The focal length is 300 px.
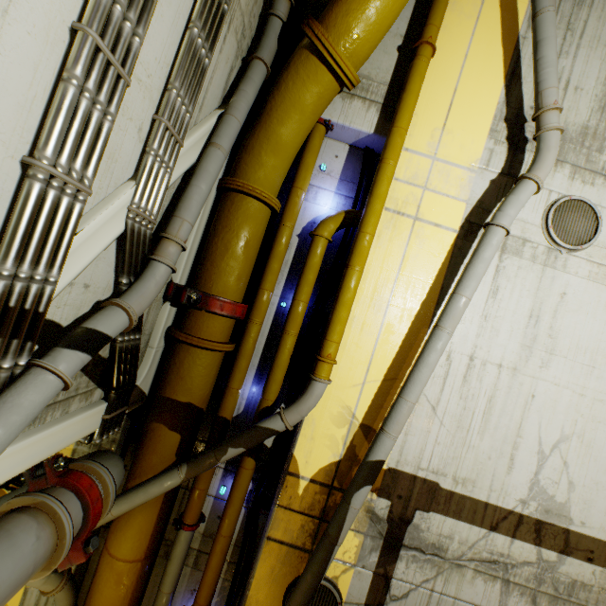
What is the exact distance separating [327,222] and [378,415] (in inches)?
113

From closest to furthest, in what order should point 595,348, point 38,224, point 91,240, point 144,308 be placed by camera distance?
point 38,224, point 91,240, point 144,308, point 595,348

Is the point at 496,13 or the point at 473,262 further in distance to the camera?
the point at 496,13

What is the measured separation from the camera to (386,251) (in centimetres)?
442

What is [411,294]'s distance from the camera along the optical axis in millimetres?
4398

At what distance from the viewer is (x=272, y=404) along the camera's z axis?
173 inches

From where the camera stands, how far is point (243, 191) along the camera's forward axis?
4.07 metres

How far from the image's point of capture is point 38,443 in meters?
2.49

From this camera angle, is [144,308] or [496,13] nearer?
[144,308]

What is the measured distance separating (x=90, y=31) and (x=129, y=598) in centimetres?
611

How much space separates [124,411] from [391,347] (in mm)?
3582

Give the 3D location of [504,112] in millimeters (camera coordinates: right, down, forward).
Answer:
(2991, -2836, 4504)

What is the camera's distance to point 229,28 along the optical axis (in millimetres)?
3553

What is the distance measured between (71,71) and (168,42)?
1.27 m

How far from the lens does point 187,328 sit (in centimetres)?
413

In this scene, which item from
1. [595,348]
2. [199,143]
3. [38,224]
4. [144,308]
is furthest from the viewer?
[595,348]

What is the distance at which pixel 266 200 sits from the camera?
13.8 feet

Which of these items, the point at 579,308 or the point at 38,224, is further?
the point at 579,308

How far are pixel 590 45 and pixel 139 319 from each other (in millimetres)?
7443

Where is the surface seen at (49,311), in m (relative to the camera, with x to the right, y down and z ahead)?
(-1.93, 0.07, 2.31)

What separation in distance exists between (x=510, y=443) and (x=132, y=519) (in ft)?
17.4

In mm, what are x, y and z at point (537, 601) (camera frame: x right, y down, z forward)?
(3287, 4190, 4250)

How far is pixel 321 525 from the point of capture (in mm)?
4277
